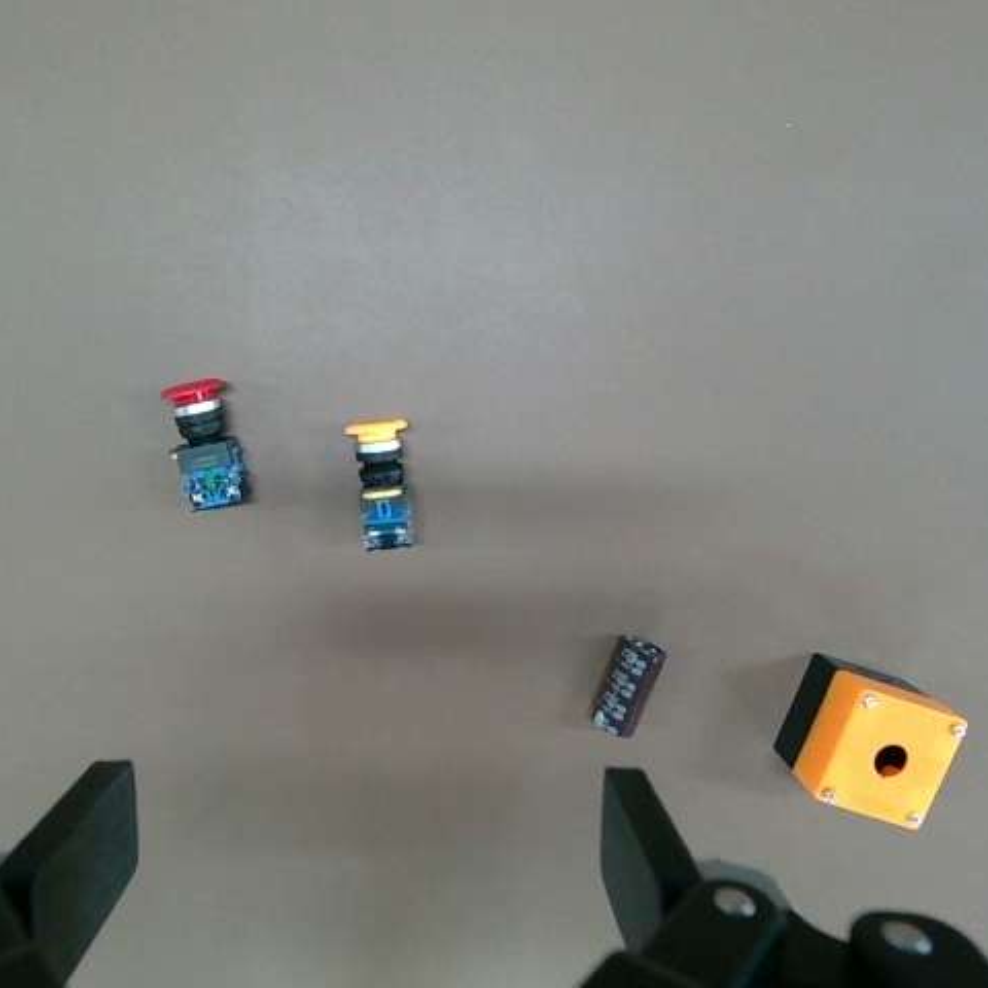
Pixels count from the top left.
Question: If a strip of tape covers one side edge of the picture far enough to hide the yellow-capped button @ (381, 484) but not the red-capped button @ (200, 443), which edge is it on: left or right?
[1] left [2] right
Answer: [2] right

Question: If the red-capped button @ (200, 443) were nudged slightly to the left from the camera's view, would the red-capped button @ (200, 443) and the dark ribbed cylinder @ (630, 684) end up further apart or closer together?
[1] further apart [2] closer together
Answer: [1] further apart

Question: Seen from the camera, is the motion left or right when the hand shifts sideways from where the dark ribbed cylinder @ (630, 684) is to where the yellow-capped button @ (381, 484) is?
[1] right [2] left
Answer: [2] left

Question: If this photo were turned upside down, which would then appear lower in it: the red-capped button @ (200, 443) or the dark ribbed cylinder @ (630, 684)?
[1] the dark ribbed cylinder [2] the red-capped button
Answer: [2] the red-capped button

